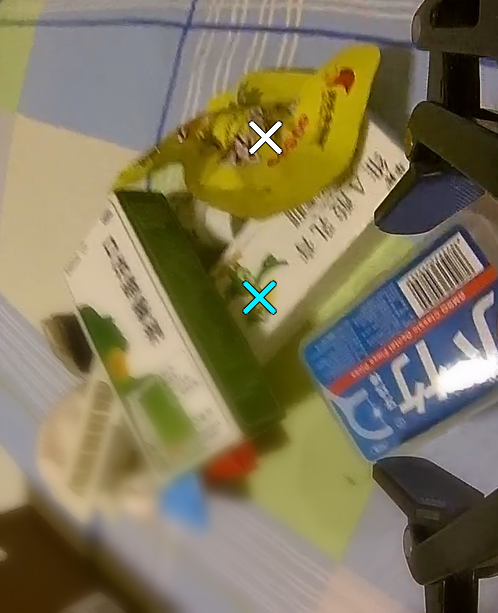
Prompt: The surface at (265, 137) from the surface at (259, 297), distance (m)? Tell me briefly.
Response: About 0.062 m.

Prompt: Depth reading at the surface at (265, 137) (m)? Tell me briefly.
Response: Looks like 0.184 m.

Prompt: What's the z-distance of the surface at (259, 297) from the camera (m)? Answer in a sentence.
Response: It's about 0.205 m away.

